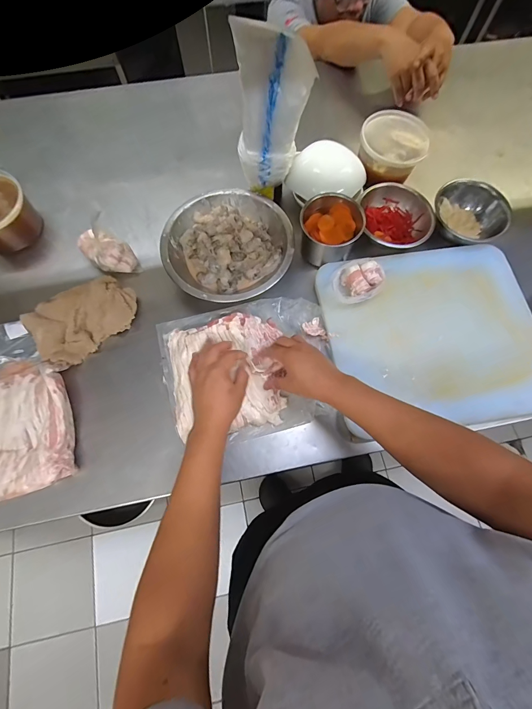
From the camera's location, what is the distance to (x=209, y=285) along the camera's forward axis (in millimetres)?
633

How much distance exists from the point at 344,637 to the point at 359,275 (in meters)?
0.523

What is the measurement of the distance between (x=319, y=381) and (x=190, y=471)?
0.221m

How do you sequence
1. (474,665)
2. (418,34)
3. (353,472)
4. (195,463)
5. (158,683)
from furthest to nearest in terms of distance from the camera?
1. (353,472)
2. (418,34)
3. (195,463)
4. (158,683)
5. (474,665)

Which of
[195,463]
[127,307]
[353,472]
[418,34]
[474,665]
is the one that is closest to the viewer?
[474,665]

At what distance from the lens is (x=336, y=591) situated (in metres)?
0.268

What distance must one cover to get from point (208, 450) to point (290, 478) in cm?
100.9

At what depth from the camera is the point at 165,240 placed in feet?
2.072

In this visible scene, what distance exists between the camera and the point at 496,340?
61.2 centimetres

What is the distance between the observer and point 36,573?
4.455 ft

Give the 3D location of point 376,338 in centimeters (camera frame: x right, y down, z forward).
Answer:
(19.9, -2.8, 58.2)

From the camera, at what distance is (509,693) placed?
163 millimetres

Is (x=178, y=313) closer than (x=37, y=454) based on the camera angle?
No

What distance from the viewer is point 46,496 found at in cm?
76.0

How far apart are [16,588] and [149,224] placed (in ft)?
5.055

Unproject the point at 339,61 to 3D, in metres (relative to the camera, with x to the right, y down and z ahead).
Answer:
(0.202, -0.803, 0.885)

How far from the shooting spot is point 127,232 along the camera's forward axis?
704 millimetres

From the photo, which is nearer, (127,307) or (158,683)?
(158,683)

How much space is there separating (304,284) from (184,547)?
0.497 meters

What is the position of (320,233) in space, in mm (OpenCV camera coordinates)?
(108, -240, 642)

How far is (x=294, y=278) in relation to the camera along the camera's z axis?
26.04 inches

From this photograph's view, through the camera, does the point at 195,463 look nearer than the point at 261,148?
Yes

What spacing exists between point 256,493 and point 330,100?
4.580 feet
